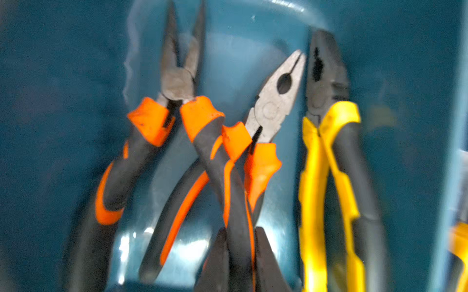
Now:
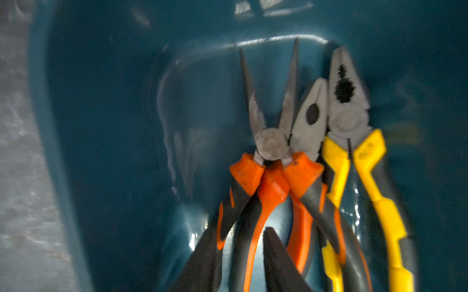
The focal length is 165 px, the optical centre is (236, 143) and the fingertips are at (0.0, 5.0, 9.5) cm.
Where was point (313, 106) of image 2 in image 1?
[287, 77]
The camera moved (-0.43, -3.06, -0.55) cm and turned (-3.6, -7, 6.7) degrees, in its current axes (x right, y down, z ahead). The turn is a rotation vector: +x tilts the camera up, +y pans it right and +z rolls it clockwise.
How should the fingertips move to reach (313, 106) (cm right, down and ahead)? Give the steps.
In image 1: (287, 77)
Lens distortion: small
Corrected for the turn = (287, 77) rotated by (3.6, 7, -6.7) degrees = (302, 54)
Disparity in y = 54 - 106 = -52 px
Pixels from centre = 54 - 143 = -89 px
Depth = (focal length * move down - pixels from centre * move ahead) / disparity = (165 * (-3.06) - (-89) * (-0.55)) / (-52) = (-504.9 - 48.95) / (-52) = -553.85 / (-52) = 10.7 cm
Right of the camera = (x - centre x) * depth / focal length = (313 - 236) * 10.7 / 165 = 5.0 cm
Down from the camera = (y - centre y) * depth / focal length = (106 - 143) * 10.7 / 165 = -2.4 cm
From the fingertips = (right, down, depth) - fingertips = (5.0, -2.4, 10.7) - (0.0, 5.0, 9.5) = (5.0, -7.4, 1.2) cm
Is that point where the fingertips would close? no
